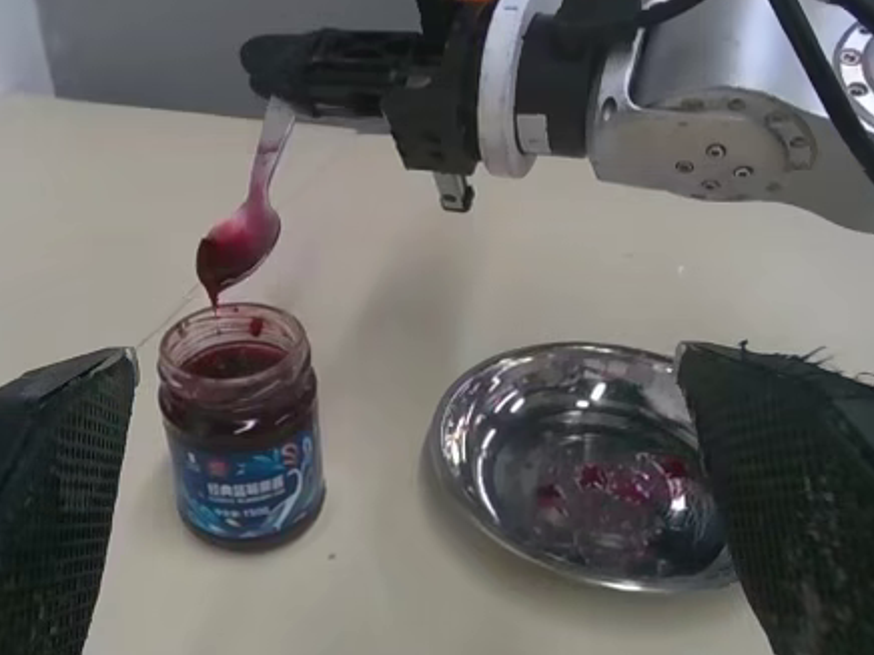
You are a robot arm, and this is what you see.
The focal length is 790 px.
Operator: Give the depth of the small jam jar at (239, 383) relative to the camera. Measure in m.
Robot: approx. 0.256 m
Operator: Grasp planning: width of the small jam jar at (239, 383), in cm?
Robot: approx. 5.0 cm
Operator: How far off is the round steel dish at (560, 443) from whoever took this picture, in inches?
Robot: approx. 12.7 in
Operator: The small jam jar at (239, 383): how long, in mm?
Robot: approx. 87 mm
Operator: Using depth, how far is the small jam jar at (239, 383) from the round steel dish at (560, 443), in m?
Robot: approx. 0.143 m
